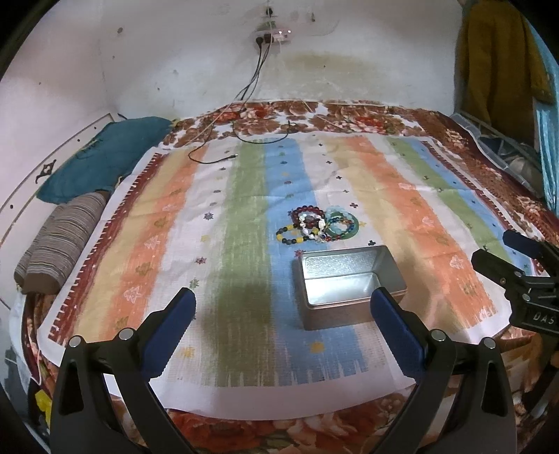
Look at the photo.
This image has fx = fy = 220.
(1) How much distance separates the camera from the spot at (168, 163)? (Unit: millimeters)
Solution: 693 mm or so.
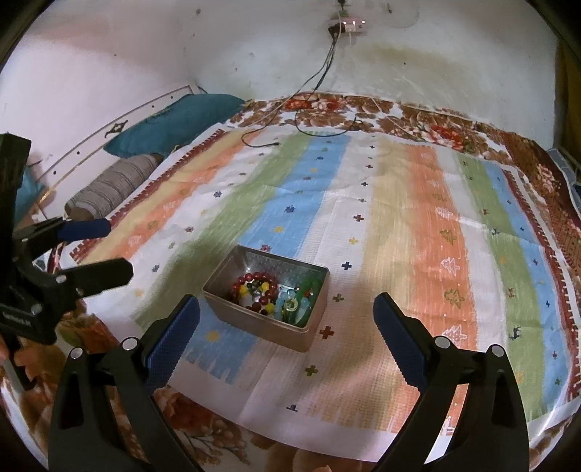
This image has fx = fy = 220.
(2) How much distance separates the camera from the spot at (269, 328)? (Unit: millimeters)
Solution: 238 mm or so.
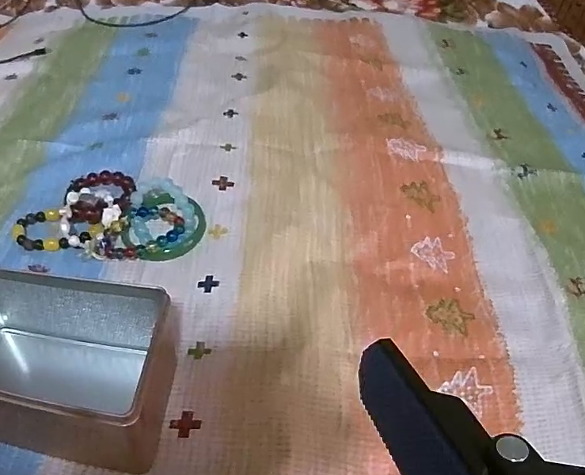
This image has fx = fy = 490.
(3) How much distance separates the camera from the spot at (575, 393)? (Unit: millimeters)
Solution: 313 mm or so.
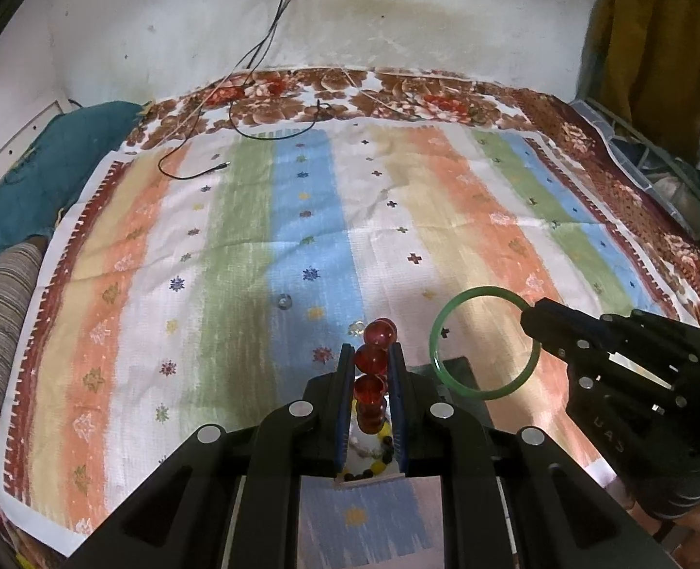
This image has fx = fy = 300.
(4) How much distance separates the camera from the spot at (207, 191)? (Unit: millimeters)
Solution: 492 mm or so.
